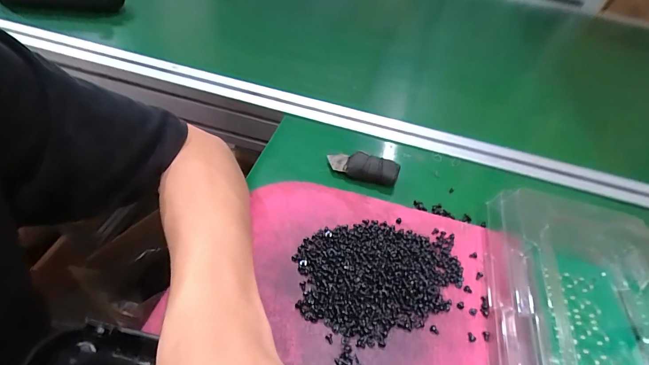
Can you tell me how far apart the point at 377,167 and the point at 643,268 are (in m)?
0.22

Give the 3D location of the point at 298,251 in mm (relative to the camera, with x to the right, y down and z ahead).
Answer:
(-22, 56, 271)

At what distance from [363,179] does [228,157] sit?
13.3cm

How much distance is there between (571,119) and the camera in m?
1.22

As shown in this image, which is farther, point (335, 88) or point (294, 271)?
point (335, 88)

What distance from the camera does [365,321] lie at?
0.778 ft

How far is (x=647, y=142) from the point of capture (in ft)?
3.82

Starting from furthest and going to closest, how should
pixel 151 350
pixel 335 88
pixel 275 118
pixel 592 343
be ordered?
pixel 335 88 > pixel 275 118 > pixel 592 343 > pixel 151 350

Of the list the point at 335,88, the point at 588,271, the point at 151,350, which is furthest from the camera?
the point at 335,88

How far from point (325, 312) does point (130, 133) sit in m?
0.21

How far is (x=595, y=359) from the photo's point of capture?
216mm

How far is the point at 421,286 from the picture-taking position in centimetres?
25.5

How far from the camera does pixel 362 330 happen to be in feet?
0.77

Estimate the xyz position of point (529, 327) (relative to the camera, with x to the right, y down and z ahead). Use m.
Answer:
(0.135, 0.095, 0.218)

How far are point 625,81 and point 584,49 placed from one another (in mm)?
225

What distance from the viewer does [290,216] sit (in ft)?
0.97

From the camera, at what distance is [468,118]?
1.34m

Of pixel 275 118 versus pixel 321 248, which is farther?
pixel 275 118

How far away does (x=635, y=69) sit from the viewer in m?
0.97

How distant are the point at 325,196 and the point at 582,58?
1066mm

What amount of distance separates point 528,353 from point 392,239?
11.7cm

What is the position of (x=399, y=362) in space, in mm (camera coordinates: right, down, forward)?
(51, 124, 227)
